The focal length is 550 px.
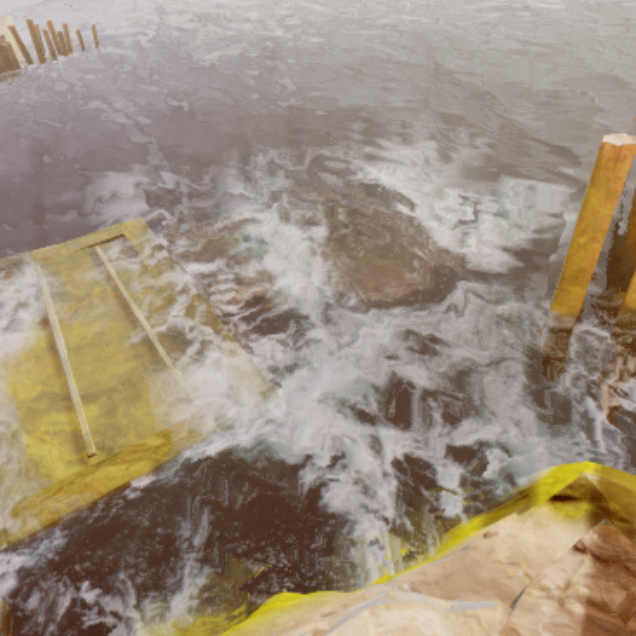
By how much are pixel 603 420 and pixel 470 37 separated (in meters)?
21.6

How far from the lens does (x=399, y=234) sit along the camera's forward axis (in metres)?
11.8

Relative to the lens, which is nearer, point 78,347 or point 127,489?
point 127,489

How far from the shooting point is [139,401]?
817 centimetres

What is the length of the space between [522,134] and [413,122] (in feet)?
11.0

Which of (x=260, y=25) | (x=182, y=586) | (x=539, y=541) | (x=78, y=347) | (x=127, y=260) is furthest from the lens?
(x=260, y=25)

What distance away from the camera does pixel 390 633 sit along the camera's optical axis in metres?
4.40

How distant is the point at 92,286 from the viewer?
10.7 metres

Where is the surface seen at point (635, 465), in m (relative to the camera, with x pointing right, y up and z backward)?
(4.17, -1.93, -7.66)

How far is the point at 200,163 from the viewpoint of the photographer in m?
16.8

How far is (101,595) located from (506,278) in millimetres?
8520

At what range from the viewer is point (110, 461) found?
288 inches

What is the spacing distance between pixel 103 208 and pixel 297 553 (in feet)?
37.8

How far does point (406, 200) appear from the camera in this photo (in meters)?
13.8

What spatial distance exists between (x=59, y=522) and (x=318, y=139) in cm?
1372

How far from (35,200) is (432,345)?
41.9ft

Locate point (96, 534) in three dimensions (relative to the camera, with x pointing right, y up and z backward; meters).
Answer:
(-2.92, -2.82, -7.22)

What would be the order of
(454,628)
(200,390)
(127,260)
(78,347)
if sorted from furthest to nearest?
1. (127,260)
2. (78,347)
3. (200,390)
4. (454,628)

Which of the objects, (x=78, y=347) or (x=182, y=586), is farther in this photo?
(x=78, y=347)

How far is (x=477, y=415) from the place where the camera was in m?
8.51

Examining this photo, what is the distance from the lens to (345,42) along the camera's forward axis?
1031 inches

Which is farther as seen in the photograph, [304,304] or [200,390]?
[304,304]

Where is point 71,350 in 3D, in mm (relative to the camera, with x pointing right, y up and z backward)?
(-4183, -542, -9200)
